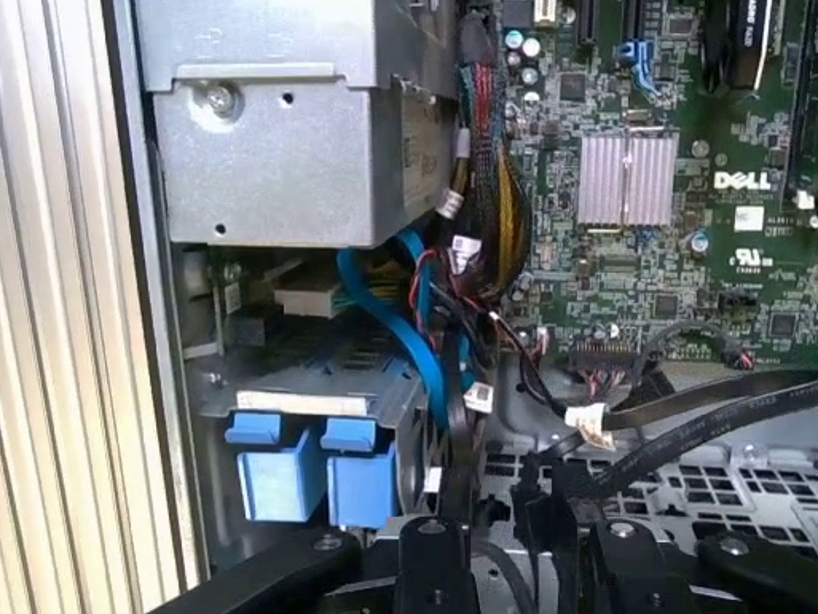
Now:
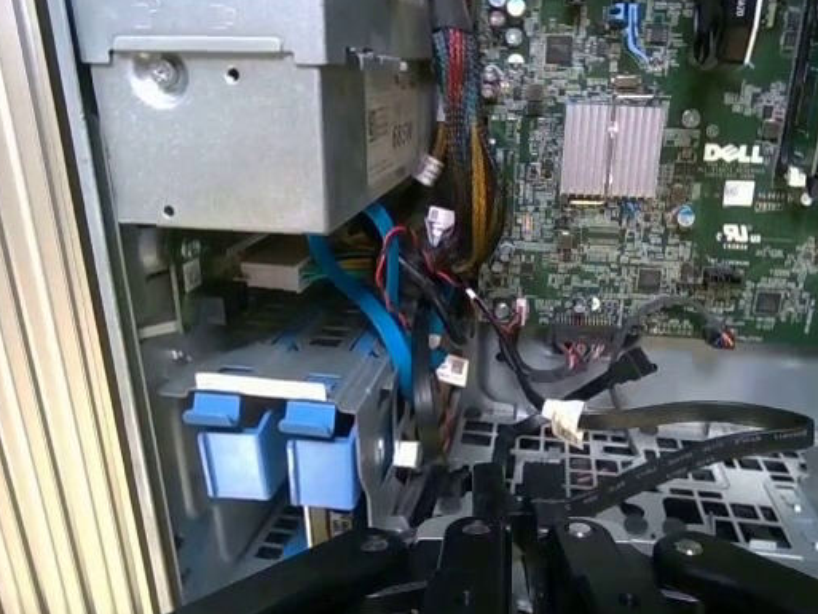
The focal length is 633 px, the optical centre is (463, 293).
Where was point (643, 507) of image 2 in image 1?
[672, 531]
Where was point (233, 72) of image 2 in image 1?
[288, 96]
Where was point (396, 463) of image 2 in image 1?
[426, 488]
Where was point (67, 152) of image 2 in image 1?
[127, 174]
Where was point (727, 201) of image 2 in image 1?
[739, 227]
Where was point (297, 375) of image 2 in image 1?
[336, 392]
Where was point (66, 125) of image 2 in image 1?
[127, 149]
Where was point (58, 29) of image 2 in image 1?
[125, 61]
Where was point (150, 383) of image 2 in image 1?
[191, 403]
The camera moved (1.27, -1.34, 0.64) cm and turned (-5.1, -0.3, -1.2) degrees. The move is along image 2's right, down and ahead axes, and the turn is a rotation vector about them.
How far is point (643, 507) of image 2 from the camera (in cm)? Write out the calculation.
Match in image 1: (672, 531)
Lens distortion: small
Corrected for the turn = (672, 531) rotated by (5.1, 0.3, 1.2) degrees = (665, 473)
Disparity in y = 473 - 507 = -34 px
Pixels from centre = 473 - 293 = 180 px
Depth = (focal length × move down - pixels from centre × move ahead) / disparity = (633 × (-1.34) - 180 × 0.64) / (-34) = (-848.22 - 115.2) / (-34) = -963.42 / (-34) = 28.3 cm
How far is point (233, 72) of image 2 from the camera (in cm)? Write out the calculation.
Match in image 1: (288, 96)
Lens distortion: small
Corrected for the turn = (288, 96) rotated by (5.1, 0.3, 1.2) degrees = (291, 29)
Disparity in x = 291 - 233 = 58 px
Pixels from centre = 291 - 463 = -172 px
Depth = (focal length × move right - pixels from centre × move ahead) / disparity = (633 × 1.27 - (-172) × 0.64) / 58 = (803.91 - (-110.08)) / 58 = 913.99 / 58 = 15.8 cm
